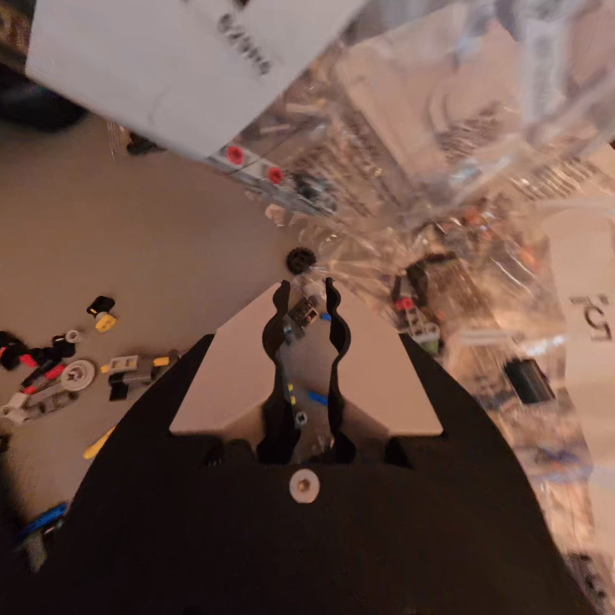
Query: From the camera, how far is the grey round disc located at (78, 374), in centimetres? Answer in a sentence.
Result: Its depth is about 16.4 centimeters.
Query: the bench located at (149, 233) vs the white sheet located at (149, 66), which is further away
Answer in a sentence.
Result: The bench is deeper.
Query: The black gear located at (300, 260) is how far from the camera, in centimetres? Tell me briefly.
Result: Depth: 18.5 centimeters.
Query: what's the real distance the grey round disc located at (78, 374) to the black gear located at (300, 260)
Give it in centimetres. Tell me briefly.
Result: Straight line: 16.1 centimeters.
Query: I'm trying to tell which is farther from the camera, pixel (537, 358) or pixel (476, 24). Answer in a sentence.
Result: Pixel (537, 358) is more distant.
